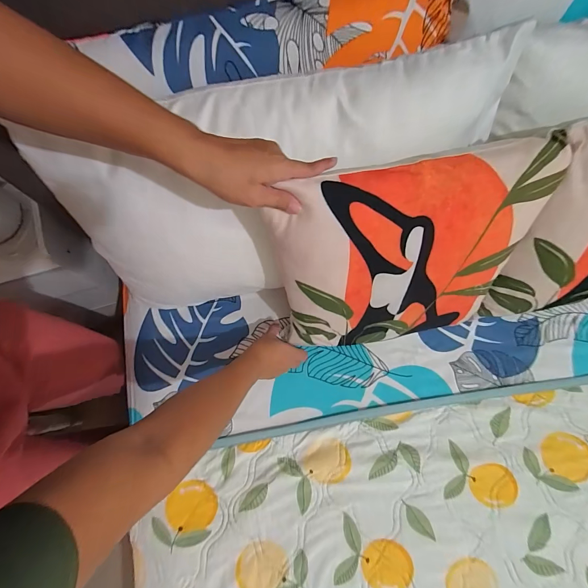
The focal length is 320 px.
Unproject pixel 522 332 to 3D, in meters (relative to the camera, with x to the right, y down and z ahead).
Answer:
(0.464, 0.078, 0.641)

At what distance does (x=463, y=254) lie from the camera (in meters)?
0.412

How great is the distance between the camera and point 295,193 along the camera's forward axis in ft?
1.139

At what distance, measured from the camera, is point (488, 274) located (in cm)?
46.7

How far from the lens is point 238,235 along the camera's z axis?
465mm

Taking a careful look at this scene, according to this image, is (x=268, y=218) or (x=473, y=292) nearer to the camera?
(x=268, y=218)

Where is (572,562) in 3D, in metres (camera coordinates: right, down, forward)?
(0.472, 0.454, 0.530)

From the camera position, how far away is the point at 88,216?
1.492 feet

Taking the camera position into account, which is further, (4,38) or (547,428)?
(547,428)

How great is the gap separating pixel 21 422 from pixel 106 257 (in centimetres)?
27.7

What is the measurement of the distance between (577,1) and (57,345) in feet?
3.255

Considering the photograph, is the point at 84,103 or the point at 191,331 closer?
the point at 84,103

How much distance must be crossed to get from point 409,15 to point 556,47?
0.206 metres

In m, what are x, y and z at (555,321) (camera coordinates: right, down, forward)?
(0.530, 0.057, 0.642)

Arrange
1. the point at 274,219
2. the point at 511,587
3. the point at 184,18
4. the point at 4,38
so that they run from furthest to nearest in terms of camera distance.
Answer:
the point at 511,587 > the point at 184,18 > the point at 274,219 > the point at 4,38

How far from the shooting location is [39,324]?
21.01 inches

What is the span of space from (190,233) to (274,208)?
154 millimetres

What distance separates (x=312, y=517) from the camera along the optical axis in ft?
1.834

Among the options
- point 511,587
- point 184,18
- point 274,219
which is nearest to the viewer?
point 274,219

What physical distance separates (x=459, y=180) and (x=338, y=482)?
526 mm

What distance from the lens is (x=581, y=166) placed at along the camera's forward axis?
0.390 m

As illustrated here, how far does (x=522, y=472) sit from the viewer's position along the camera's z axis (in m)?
0.569

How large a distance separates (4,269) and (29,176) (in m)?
0.249
